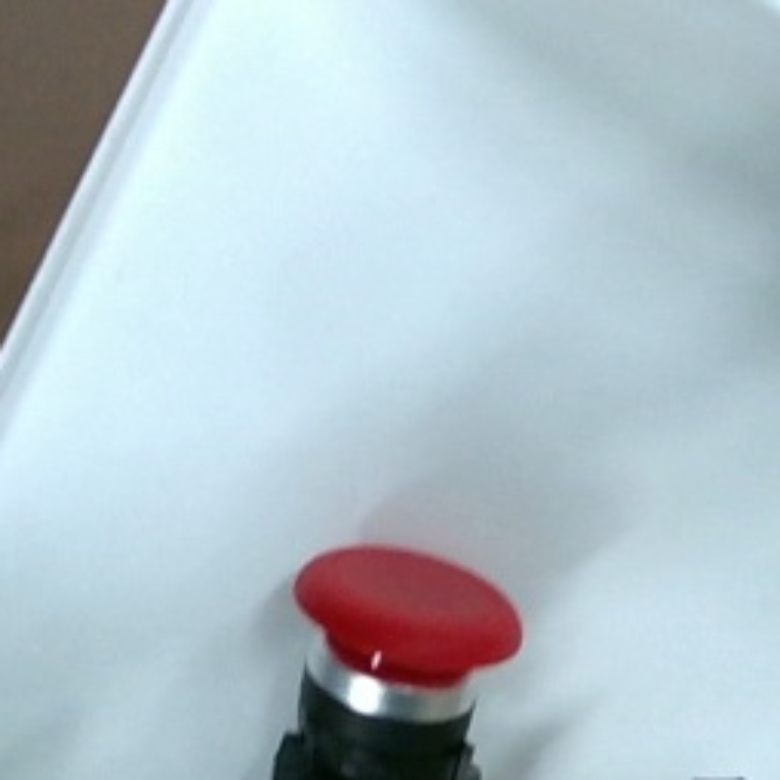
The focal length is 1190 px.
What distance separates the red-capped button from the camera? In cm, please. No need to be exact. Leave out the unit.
20

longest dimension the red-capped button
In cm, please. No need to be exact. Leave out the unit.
4

